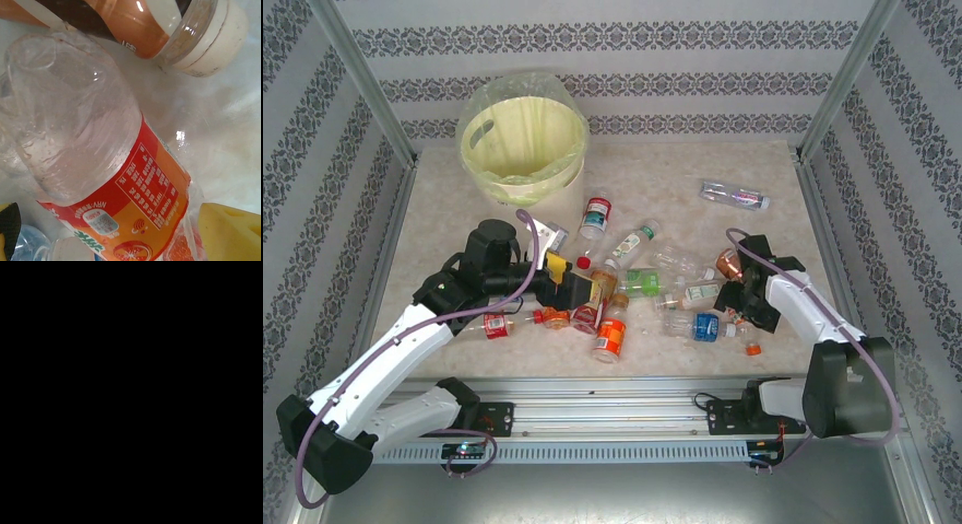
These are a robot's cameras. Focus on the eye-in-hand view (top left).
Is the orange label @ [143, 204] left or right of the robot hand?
Right
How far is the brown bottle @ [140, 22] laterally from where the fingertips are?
Right: 1.1 centimetres
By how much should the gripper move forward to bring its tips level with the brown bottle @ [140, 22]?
About 1.3 centimetres
